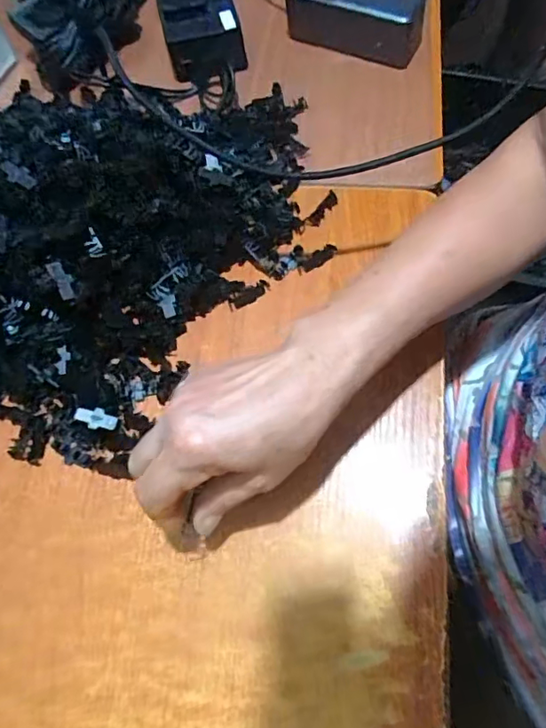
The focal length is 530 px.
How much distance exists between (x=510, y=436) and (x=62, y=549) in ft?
1.03

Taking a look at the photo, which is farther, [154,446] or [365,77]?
[365,77]

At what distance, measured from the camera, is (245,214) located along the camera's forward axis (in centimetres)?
43.2

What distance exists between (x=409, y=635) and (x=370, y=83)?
1.577 feet

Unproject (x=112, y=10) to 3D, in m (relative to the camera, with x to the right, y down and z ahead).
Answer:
(-0.152, -0.359, 0.540)

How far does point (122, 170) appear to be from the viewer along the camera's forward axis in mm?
389

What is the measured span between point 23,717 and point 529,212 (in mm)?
429

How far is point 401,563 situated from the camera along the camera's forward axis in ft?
1.12

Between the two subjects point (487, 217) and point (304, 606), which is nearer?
point (487, 217)

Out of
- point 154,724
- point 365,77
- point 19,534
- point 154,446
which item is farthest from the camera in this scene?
point 365,77

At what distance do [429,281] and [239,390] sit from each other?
0.417 feet

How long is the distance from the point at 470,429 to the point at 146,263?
286 mm

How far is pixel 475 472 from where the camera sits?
40.1 cm

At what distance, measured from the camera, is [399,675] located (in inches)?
12.70

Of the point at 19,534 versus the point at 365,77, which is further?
the point at 365,77

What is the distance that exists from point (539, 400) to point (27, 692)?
0.35 m

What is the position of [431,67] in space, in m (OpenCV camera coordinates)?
(0.165, -0.299, 0.498)

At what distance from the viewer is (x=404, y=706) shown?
12.48 inches

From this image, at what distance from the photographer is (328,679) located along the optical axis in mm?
328

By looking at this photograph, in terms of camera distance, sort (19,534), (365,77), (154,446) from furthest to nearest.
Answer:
(365,77) > (19,534) > (154,446)

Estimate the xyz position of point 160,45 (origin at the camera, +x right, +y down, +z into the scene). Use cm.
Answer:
(-11.4, -35.4, 58.5)

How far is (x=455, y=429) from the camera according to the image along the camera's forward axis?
0.43m

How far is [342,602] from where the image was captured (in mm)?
341
